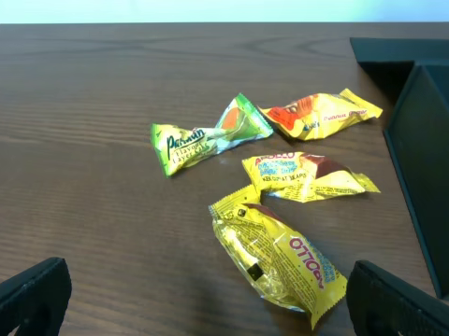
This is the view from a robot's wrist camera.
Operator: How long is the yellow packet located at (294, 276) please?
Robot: 104 millimeters
